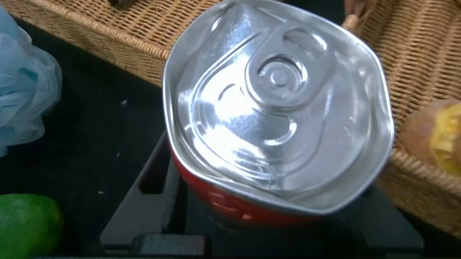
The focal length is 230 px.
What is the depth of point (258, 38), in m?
0.09
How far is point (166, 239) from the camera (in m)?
0.07
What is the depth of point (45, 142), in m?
0.23
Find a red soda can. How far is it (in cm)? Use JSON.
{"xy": [277, 108], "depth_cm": 8.3}
